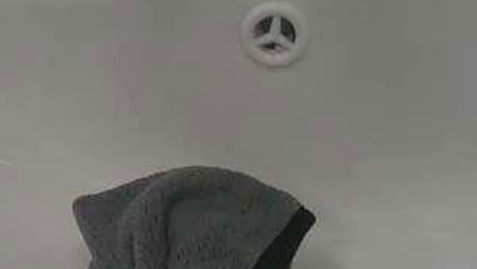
* **width across the drain (inches):** 1.1
* **the dark grey towel camera range (inches):** 7.3
